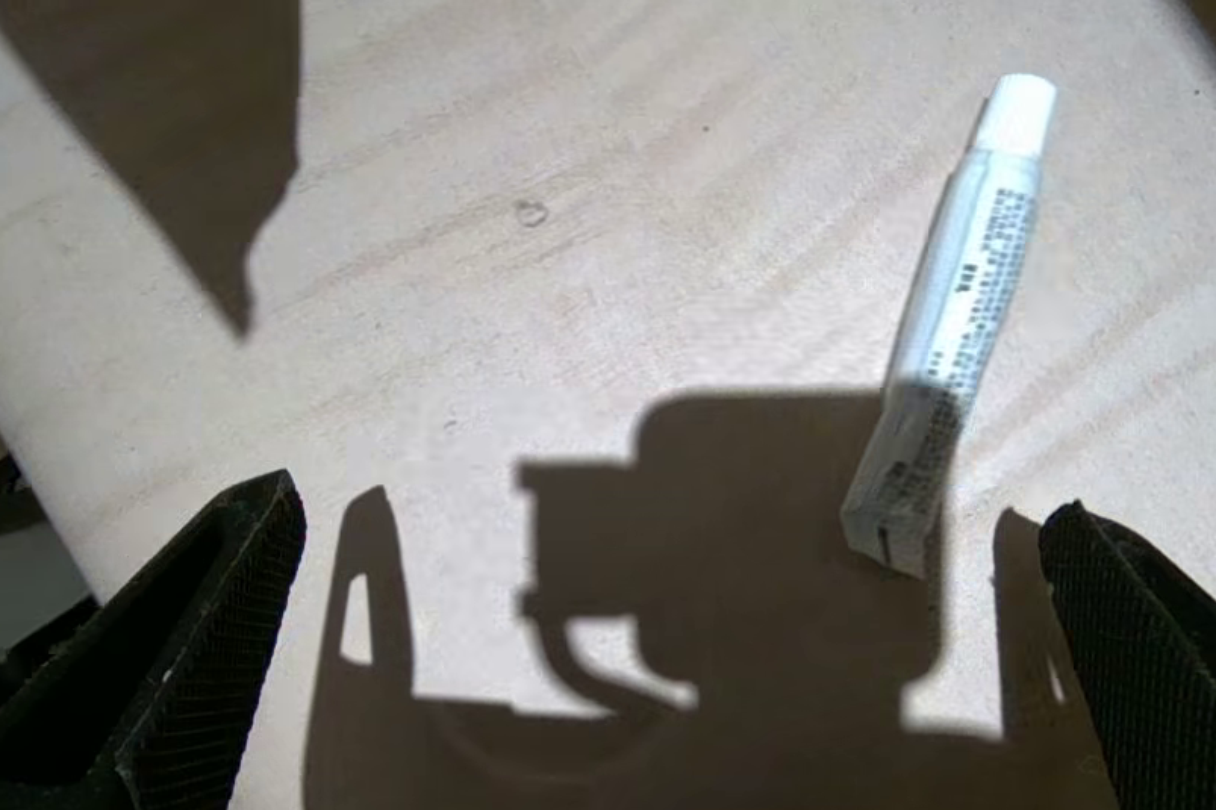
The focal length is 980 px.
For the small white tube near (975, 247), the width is 1.3 cm.
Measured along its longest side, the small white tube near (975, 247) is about 7.3 cm.
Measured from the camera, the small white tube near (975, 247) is 13.9 cm away.
